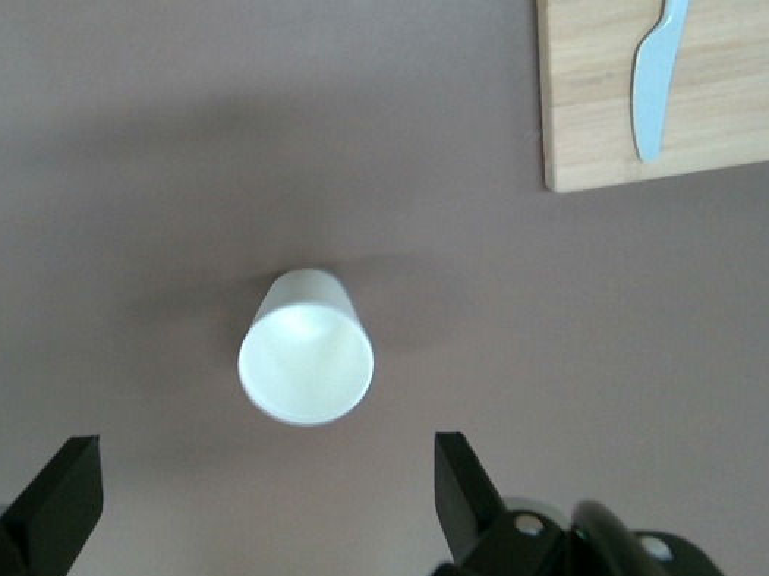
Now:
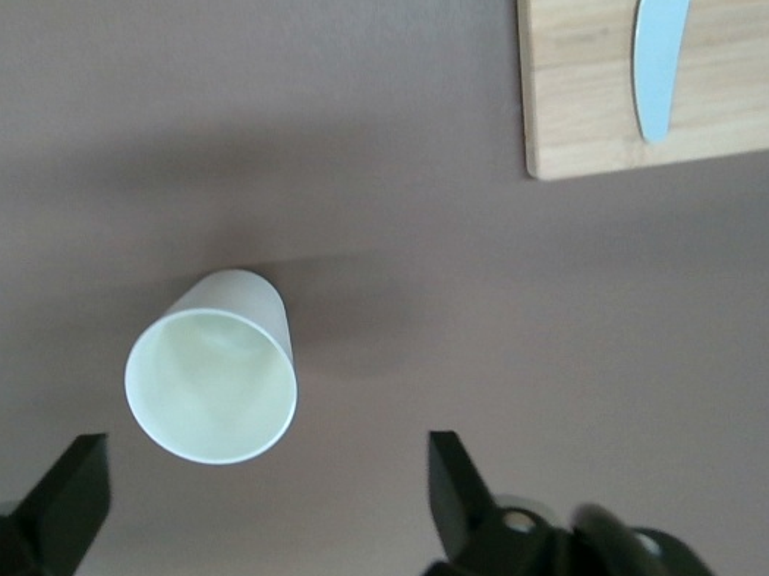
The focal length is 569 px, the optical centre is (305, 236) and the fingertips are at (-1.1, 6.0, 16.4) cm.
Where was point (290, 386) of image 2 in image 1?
[368, 363]
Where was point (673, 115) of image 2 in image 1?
[663, 140]
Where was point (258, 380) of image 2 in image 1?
[342, 359]
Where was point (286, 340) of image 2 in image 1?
[362, 327]
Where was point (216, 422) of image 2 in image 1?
[308, 393]
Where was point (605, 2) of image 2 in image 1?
[610, 52]
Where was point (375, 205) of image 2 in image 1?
[421, 213]
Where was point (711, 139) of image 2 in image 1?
[693, 159]
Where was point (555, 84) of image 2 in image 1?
[569, 117]
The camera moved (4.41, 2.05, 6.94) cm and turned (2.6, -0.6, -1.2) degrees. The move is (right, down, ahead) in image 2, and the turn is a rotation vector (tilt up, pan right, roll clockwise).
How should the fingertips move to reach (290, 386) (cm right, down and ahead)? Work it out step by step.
In image 1: (368, 363)
Lens distortion: small
Corrected for the turn = (368, 363) rotated by (-2.6, 0.6, 1.2) degrees = (372, 392)
Disparity in x = 372 − 290 = 82 px
Pixels from centre = 372 − 305 = 67 px
Depth = (focal length × move right − pixels from centre × move ahead) / disparity = (569 × 4.41 − 67 × 6.94) / 82 = (2509.29 − 464.98) / 82 = 2044.31 / 82 = 24.9 cm
Right of the camera = (x − centre x) × depth / focal length = (290 − 305) × 24.9 / 569 = -0.7 cm
Down from the camera = (y − centre y) × depth / focal length = (386 − 236) × 24.9 / 569 = 6.6 cm
Offset = (right, down, depth) − fingertips = (-0.7, 6.6, 24.9) − (-1.1, 6.0, 16.4) = (0.4, 0.6, 8.5) cm
Between the fingers? no
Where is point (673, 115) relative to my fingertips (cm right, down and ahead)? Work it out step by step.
In image 1: (663, 140)
Lens distortion: small
Corrected for the turn = (663, 140) rotated by (-2.6, 0.6, 1.2) degrees = (671, 173)
Disparity in y = 173 − 115 = 58 px
Pixels from centre = 173 − 236 = -63 px
Depth = (focal length × move down − pixels from centre × move ahead) / disparity = (569 × 2.05 − (-63) × 6.94) / 58 = (1166.45 − (-437.22)) / 58 = 1603.67 / 58 = 27.6 cm
Right of the camera ≈ 18.1 cm
Down from the camera ≈ -6.0 cm
Offset = (right, down, depth) − fingertips = (18.1, -6.0, 27.6) − (-1.1, 6.0, 16.4) = (19.2, -12.0, 11.2) cm
Between the fingers? no
